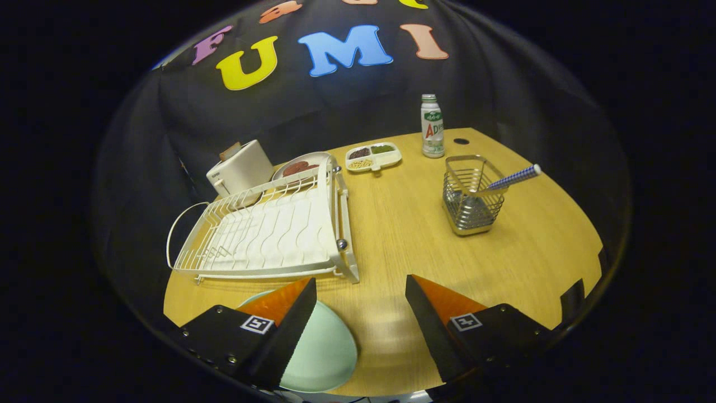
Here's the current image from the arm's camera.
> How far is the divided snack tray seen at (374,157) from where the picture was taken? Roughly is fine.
19 in
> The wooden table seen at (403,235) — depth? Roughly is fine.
11 in
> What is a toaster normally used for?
Toasting slices of bread
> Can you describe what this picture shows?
A two-jawed gripper faces a light wooden table with a dish rack, a toaster, a divided tray of food, a bottle and a metal basket, in front of a dark cloth with colourful letters.
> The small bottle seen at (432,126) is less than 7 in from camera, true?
no
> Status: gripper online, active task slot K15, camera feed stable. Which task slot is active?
Slot K15
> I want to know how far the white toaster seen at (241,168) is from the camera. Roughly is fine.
16 in
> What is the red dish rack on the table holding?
The dish rack is white, not red, and it looks empty.
